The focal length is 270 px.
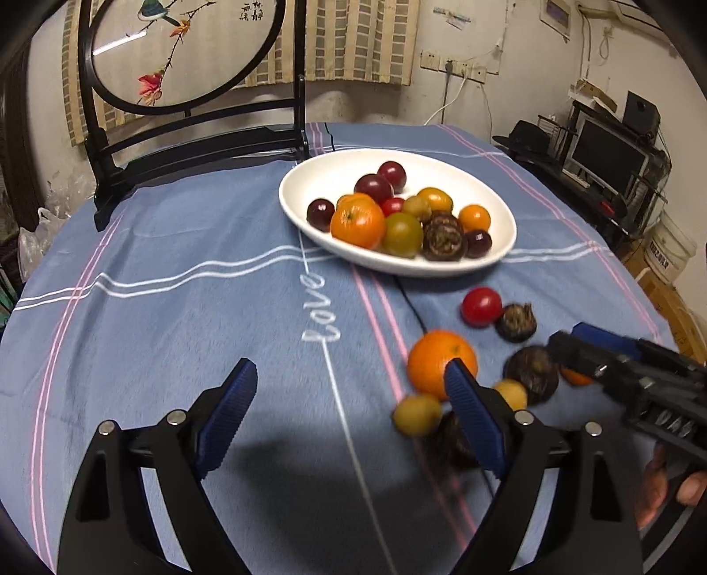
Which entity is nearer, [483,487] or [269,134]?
[483,487]

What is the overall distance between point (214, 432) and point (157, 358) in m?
0.129

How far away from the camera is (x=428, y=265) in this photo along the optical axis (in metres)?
0.185

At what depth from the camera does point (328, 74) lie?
0.763m

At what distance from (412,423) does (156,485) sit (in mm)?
157

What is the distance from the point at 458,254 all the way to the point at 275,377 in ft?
0.549

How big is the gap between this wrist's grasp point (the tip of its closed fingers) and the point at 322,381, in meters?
0.039

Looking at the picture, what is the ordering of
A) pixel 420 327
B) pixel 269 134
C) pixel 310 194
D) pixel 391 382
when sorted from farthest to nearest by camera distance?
pixel 269 134, pixel 310 194, pixel 420 327, pixel 391 382

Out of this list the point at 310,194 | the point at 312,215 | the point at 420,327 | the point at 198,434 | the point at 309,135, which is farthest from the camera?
the point at 309,135

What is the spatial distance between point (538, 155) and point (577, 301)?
1.050 meters

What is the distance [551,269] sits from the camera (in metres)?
0.246

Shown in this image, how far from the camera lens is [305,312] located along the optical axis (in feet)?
0.635

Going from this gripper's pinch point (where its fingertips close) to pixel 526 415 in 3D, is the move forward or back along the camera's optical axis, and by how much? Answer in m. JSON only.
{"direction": "back", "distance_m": 0.062}

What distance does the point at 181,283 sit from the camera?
204mm

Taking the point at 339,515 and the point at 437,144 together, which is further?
the point at 437,144

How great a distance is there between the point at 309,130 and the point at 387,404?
54.1cm

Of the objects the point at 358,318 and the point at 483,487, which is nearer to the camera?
the point at 483,487

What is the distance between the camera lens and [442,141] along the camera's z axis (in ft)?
1.701

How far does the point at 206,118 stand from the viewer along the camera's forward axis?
0.295 meters

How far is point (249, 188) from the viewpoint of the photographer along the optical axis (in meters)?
0.328

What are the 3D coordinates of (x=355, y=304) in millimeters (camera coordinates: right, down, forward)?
(4, 11, 201)

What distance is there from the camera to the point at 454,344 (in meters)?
0.145

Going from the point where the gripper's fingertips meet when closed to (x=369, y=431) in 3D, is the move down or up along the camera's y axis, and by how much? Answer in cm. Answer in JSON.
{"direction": "down", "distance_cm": 4.5}

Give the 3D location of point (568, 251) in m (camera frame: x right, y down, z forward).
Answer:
(0.288, -0.051, 0.269)

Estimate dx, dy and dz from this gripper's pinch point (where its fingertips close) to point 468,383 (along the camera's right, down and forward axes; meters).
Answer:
(0.046, 0.001, -0.038)

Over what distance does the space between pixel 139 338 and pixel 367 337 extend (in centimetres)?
17.8

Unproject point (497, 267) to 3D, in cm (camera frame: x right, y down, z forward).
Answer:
(14.8, -2.3, 24.3)
